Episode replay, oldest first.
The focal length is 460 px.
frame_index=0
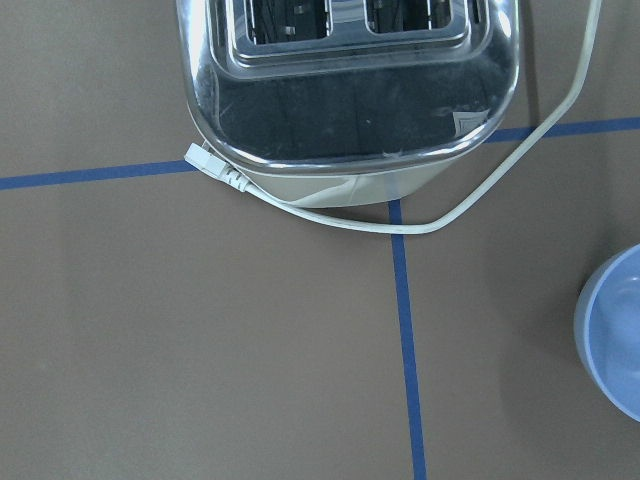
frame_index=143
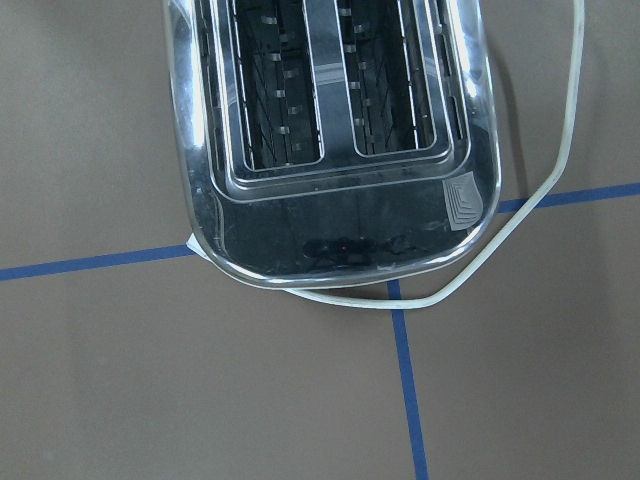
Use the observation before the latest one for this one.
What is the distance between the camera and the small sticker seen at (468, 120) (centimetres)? 20.4 cm.
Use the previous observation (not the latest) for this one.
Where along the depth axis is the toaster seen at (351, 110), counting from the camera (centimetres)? Estimated at 20.4 cm.
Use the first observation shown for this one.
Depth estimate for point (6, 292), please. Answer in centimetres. The camera is 39.8 cm from point (6, 292).
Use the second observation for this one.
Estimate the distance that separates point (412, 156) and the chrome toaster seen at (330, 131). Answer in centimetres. roughly 4.1 cm
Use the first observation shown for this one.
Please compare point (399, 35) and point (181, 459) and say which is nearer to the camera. point (399, 35)
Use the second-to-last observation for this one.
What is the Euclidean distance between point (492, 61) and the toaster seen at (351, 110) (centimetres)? Just about 6.6 cm.
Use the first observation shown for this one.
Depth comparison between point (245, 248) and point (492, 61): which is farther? Probably point (245, 248).
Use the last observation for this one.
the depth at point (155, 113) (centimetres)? Point (155, 113) sits about 42.1 cm away.
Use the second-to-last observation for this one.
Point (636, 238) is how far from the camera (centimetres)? That's 37.8 cm.
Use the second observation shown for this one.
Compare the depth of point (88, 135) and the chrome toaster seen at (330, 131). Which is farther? Point (88, 135) is farther.
